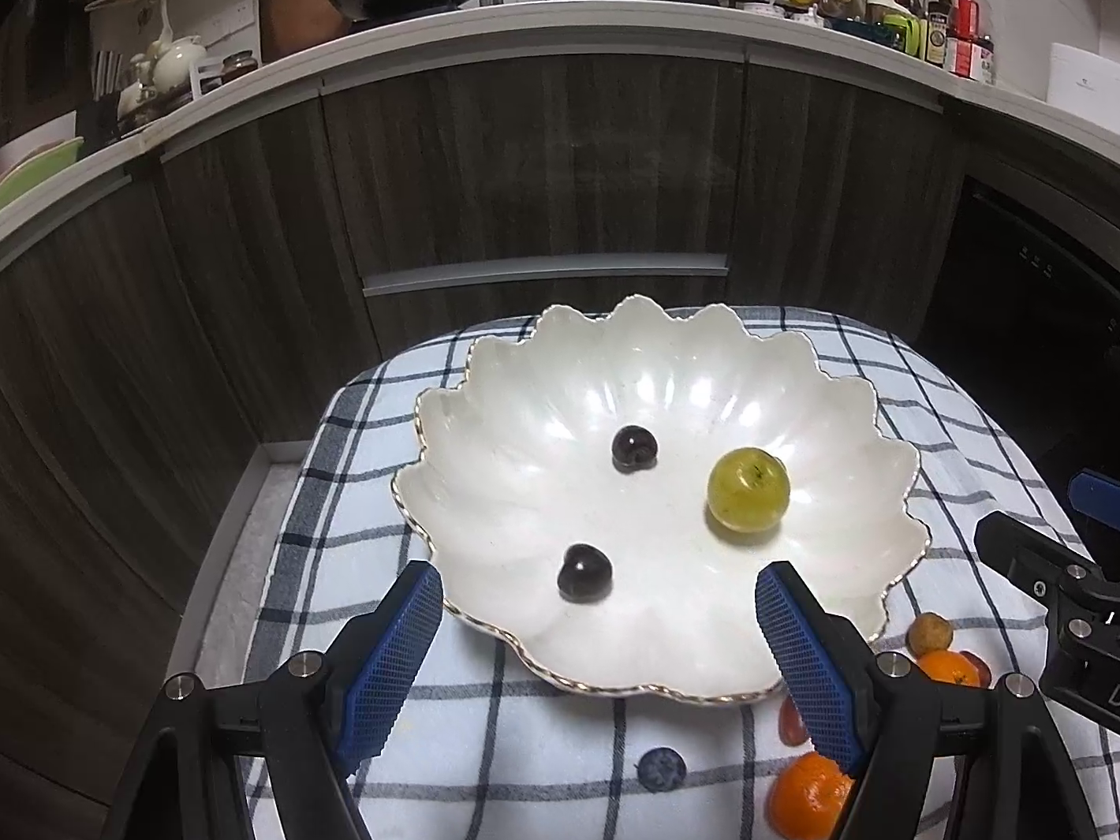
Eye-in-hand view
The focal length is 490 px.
<question>If the gripper ignored the item closer to the image's bottom edge, which of the blueberry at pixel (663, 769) or the green grape at pixel (746, 480) would it pick?</question>
<answer>the green grape</answer>
<question>Which has less clearance from the photo's top edge, the dark cherry at pixel (584, 580) or the blueberry?</question>
<answer>the dark cherry</answer>
